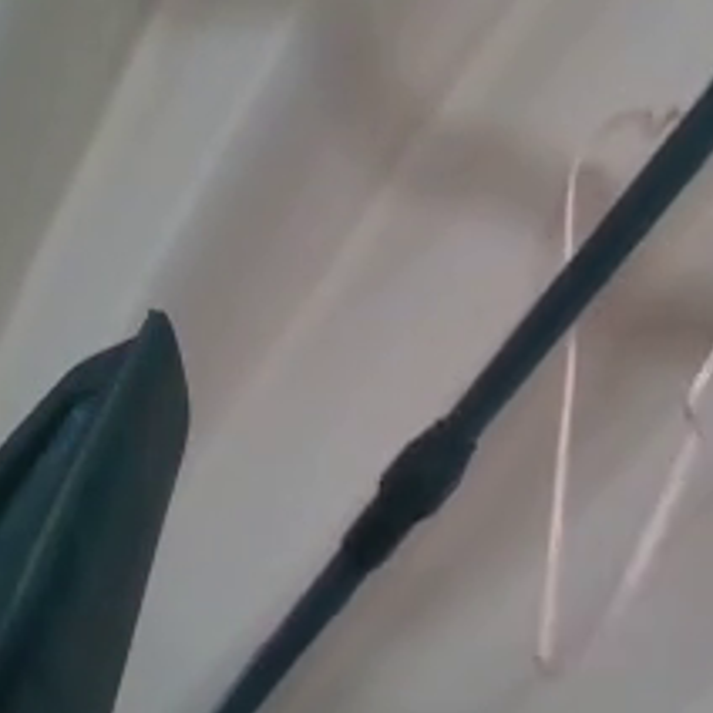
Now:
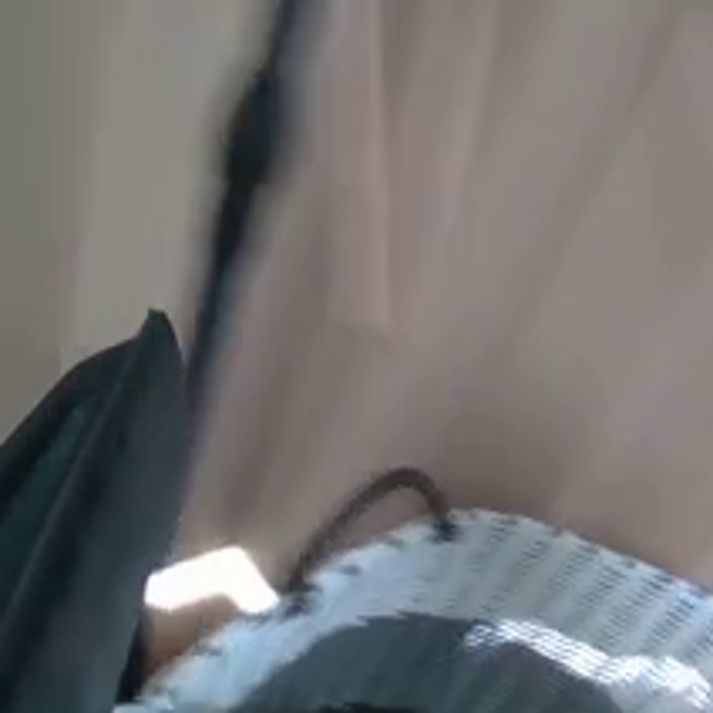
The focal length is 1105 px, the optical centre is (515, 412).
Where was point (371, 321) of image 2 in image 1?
[399, 645]
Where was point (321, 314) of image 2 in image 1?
[356, 625]
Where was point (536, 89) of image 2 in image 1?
[616, 488]
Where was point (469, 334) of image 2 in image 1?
[483, 683]
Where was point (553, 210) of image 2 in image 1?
[596, 593]
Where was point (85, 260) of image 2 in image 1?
[170, 517]
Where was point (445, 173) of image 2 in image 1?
[514, 534]
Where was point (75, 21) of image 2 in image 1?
[261, 327]
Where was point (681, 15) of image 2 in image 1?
out of view
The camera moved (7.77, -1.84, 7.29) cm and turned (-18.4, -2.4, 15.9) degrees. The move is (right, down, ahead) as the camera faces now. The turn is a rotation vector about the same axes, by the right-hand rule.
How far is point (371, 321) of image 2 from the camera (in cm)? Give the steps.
In image 1: (399, 645)
Lens distortion: small
Corrected for the turn = (399, 645) rotated by (18.4, 2.4, -15.9) degrees = (465, 307)
Shift in x = 465 − 371 = 94 px
Pixels from centre = 465 − 515 = -50 px
Depth = (focal length × move right − pixels from centre × move ahead) / shift = (1105 × 7.77 − (-50) × 7.29) / 94 = (8585.85 − (-364.5)) / 94 = 8950.35 / 94 = 95.2 cm
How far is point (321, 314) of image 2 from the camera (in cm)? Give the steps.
In image 1: (356, 625)
Lens distortion: small
Corrected for the turn = (356, 625) rotated by (18.4, 2.4, -15.9) degrees = (419, 300)
Shift in x = 419 − 321 = 98 px
Pixels from centre = 419 − 515 = -96 px
Depth = (focal length × move right − pixels from centre × move ahead) / shift = (1105 × 7.77 − (-96) × 7.29) / 98 = (8585.85 − (-699.84)) / 98 = 9285.69 / 98 = 94.8 cm
